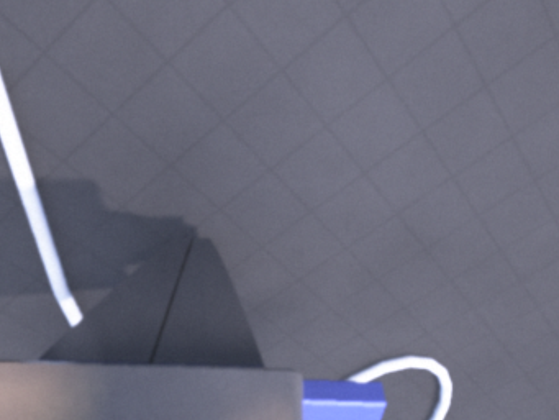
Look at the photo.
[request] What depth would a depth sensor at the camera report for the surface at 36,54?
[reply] It's roughly 4.3 inches from the lens.
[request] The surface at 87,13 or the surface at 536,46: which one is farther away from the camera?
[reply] It would be the surface at 536,46.
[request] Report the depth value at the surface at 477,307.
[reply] It's 7.6 inches away.
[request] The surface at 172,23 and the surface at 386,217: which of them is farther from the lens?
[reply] I think the surface at 386,217.
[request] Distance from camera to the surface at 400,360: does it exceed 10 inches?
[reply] No.
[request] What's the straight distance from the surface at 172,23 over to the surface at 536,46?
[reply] Approximately 4.4 inches.
